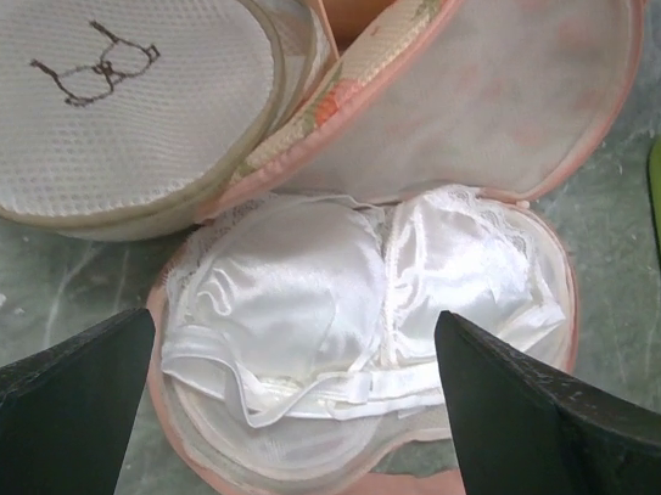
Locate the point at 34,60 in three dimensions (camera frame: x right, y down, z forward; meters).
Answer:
(-0.137, -0.087, 0.238)

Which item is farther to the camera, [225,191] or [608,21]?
[608,21]

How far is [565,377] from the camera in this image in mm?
94

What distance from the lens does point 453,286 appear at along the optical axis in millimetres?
325

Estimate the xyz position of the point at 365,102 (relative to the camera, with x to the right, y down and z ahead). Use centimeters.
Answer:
(1.3, -5.2, 19.2)

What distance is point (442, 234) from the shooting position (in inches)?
13.63

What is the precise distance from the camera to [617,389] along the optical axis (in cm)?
47.6

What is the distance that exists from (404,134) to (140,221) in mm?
174

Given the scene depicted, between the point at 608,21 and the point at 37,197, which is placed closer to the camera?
the point at 37,197

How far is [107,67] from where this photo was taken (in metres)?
0.244

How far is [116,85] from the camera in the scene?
0.240 metres

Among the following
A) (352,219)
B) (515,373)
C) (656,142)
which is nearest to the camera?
(515,373)

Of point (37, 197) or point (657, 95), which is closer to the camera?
point (37, 197)

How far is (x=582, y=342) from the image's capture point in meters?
0.461

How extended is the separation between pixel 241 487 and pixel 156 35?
23.1 cm

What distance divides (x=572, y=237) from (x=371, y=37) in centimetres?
34.8

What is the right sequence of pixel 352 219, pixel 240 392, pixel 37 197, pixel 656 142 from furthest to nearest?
pixel 656 142
pixel 352 219
pixel 240 392
pixel 37 197

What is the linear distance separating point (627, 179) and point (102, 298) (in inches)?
19.43

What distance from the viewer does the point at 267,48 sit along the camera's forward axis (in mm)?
254

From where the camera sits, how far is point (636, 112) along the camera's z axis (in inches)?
21.67

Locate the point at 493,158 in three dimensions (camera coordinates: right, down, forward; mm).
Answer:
(116, -63, 380)

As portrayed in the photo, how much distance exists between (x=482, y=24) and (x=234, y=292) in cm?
19.9

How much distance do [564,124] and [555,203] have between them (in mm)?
115
